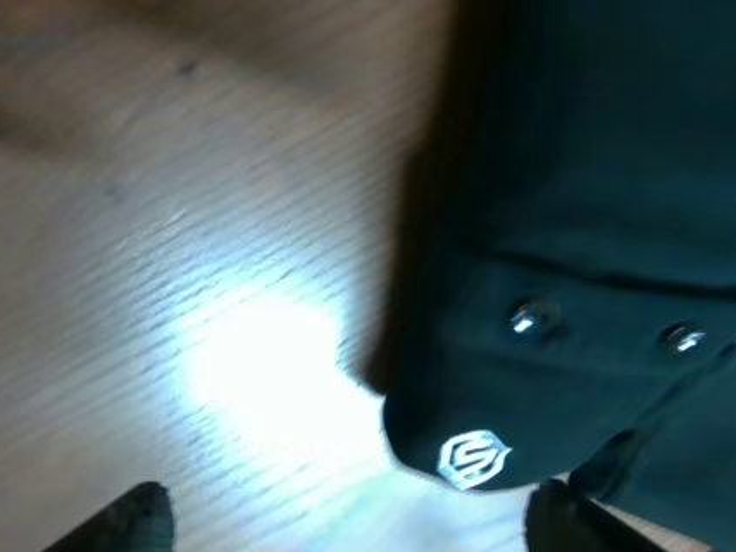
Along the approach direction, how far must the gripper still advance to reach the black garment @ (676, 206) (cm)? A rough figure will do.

8

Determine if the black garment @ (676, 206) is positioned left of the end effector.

No

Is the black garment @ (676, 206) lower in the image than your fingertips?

No

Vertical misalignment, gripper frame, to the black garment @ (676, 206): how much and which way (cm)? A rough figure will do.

up: 3

